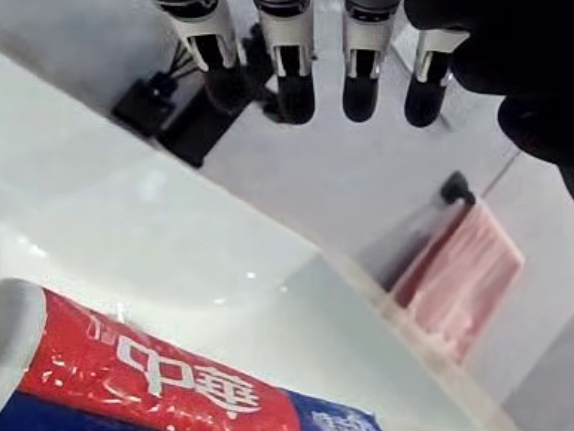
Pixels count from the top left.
Check: the spot at (0,345) nearer than 130 millimetres to camera? Answer yes or no.
yes
What's the as-the-crow-flies distance from the spot at (281,251) to the spot at (431,299)? A rough figure will do.
497 millimetres
Camera-to-spot at (431,299) range? A rough figure will do.
891 millimetres
I'd like the distance from the camera to the spot at (477,282). A rough figure will do.
987 millimetres
Is the separation between the spot at (281,251) and the camera under 200 millimetres? Answer yes or no.
no
am i right that the spot at (139,196) is further from camera than the spot at (406,293)
Answer yes or no.
no
Find the distance between the spot at (479,222) and the camera. A rough figure will do.
892 millimetres
